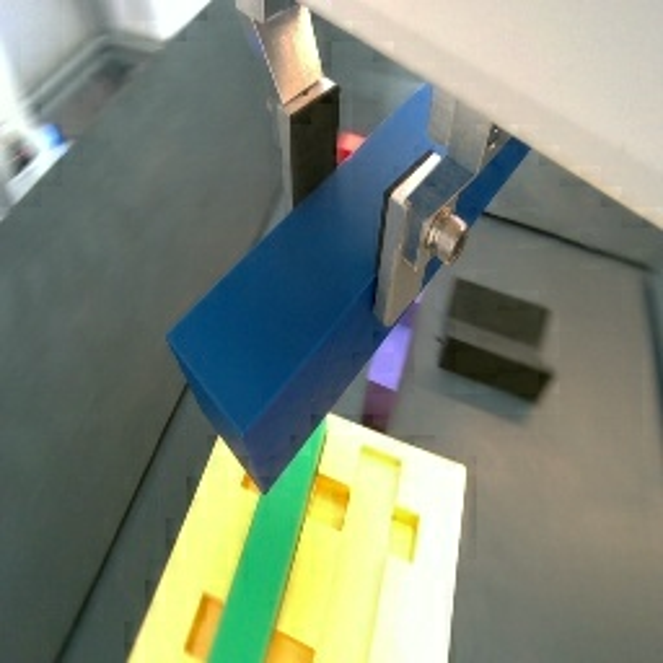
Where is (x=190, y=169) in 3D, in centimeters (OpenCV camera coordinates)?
(-16.7, -15.5, 50.7)

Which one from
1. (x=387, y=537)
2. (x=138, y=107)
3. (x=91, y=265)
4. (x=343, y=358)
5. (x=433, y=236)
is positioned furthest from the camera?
(x=138, y=107)

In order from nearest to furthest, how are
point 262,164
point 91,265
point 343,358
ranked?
point 343,358 → point 91,265 → point 262,164

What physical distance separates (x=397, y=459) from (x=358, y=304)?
0.872ft

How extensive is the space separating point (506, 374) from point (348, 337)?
0.38m

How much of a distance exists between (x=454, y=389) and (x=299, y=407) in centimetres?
38.0

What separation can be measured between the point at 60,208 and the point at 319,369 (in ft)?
1.22

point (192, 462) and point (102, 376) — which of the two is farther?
point (192, 462)

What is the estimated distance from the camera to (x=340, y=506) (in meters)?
0.38

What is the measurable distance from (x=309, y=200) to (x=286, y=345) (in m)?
0.05

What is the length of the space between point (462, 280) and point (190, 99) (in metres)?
0.39

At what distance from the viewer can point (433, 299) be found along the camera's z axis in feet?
1.77

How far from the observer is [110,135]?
434 mm

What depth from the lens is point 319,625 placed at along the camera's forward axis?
0.32 meters

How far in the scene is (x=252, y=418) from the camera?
0.388 feet

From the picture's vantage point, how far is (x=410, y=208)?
0.377 feet

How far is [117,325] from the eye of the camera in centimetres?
41.5

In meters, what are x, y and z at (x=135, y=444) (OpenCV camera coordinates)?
(-0.193, 0.084, 0.414)

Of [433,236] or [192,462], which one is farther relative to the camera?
[192,462]

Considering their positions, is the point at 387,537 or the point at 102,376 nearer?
the point at 387,537

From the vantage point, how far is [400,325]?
1.425 ft

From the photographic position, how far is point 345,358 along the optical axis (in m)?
0.15

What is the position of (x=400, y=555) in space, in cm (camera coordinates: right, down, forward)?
(6.8, 14.7, 35.9)
